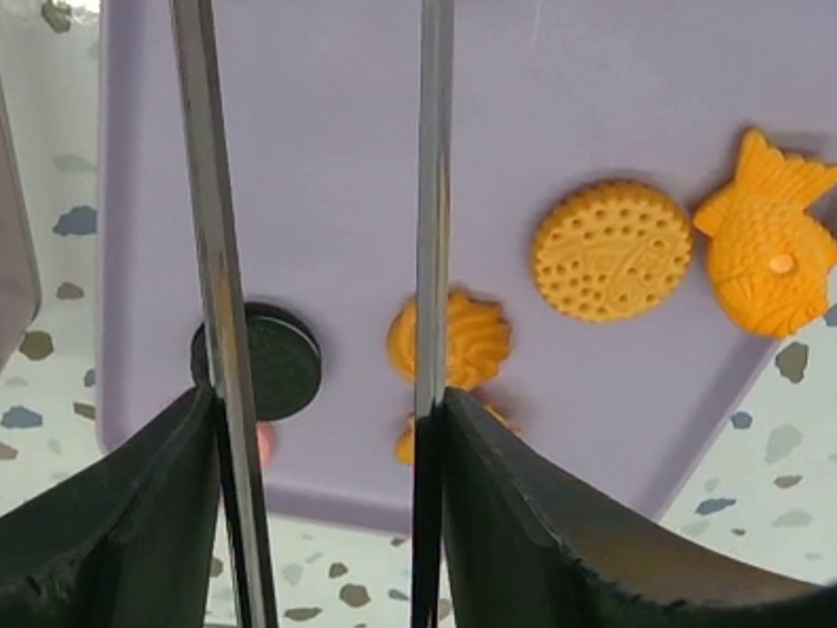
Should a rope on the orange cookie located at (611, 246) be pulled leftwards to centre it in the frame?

yes

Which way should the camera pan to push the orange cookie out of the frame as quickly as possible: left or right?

left

